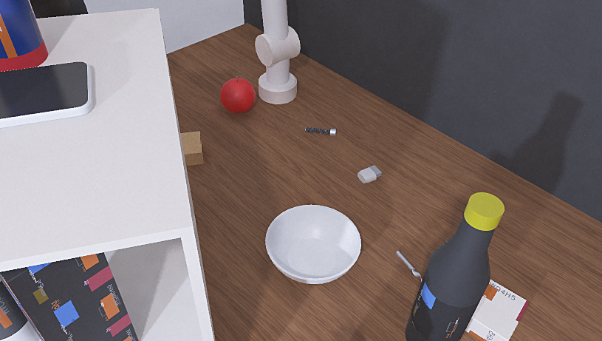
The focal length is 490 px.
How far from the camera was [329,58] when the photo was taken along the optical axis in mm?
997

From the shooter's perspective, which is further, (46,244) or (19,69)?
(19,69)

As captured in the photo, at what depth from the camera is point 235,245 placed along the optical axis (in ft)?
2.221

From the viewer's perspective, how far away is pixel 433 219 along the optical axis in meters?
0.723

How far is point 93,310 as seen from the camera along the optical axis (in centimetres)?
47.3

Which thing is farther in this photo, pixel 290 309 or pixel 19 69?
pixel 290 309

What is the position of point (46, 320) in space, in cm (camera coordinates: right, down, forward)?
(-22.4, 13.2, 43.3)

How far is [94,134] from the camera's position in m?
0.369

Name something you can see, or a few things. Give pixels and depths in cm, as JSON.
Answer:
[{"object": "bowl", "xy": [312, 243], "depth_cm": 67.8}, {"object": "bottle", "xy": [456, 277], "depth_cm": 46.6}, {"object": "plug", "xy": [368, 174], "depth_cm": 76.7}, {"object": "bolt", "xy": [321, 131], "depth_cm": 84.9}]

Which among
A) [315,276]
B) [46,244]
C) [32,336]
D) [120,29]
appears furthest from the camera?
[315,276]

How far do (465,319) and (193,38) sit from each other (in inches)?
87.99

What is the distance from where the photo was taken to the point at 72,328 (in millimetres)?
463

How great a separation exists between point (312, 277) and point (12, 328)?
0.342m

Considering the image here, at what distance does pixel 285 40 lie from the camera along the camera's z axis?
847 millimetres

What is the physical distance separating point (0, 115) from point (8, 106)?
0.037 feet

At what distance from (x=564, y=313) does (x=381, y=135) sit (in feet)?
1.278

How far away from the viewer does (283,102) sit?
0.911 m

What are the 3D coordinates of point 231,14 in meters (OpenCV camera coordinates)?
(-0.376, -0.845, 2.671)
